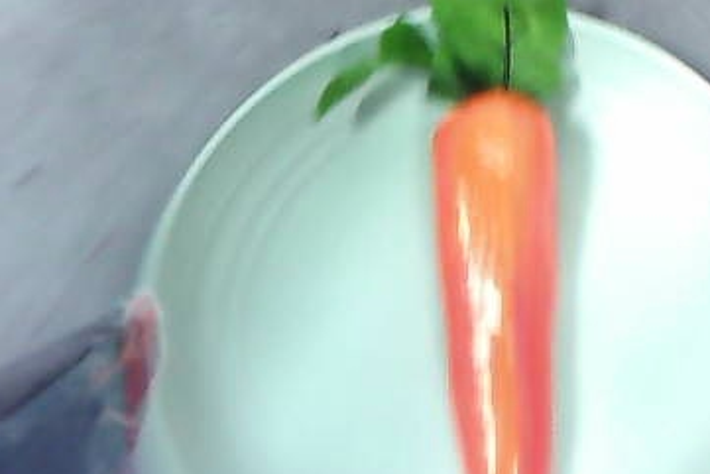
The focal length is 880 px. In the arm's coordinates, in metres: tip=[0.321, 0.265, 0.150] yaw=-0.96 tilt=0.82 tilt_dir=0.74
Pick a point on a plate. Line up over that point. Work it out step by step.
Plate: at (301, 467)
Going straight down, the gripper lands at: (520, 423)
Error right in the picture ≈ -0.065 m
Error up in the picture ≈ -0.008 m
Picture right, in the arm's axes = (cos(yaw), sin(yaw)) = (cos(-0.96), sin(-0.96)) = (0.574, -0.819)
Picture up, in the arm's axes = (-sin(yaw), cos(yaw)) = (0.819, 0.574)
Move = error right * picture right + error up * picture up = -0.065 * (0.574, -0.819) + (-0.008) * (0.819, 0.574) = (-0.044, 0.049) m
Goal = tip + move = (0.321, 0.265) + (-0.044, 0.049) = (0.277, 0.314) m
Distance to move = sqrt((-0.044)^2 + 0.049^2) = 0.066 m
Lined up already (within 0.02 m)? 0.066 >= 0.02, so no
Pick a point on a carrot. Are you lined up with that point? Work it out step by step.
Carrot: at (498, 46)
Going straight down, the gripper lands at: (520, 423)
Error right in the picture ≈ -0.004 m
Error up in the picture ≈ 0.104 m
Picture right, in the arm's axes = (cos(yaw), sin(yaw)) = (cos(-0.96), sin(-0.96)) = (0.574, -0.819)
Picture up, in the arm's axes = (-sin(yaw), cos(yaw)) = (0.819, 0.574)
Move = error right * picture right + error up * picture up = -0.004 * (0.574, -0.819) + 0.104 * (0.819, 0.574) = (0.083, 0.063) m
Goal = tip + move = (0.321, 0.265) + (0.083, 0.063) = (0.404, 0.328) m
Distance to move = sqrt(0.083^2 + 0.063^2) = 0.104 m
Lined up (within 0.02 m)? 0.104 >= 0.02, so no
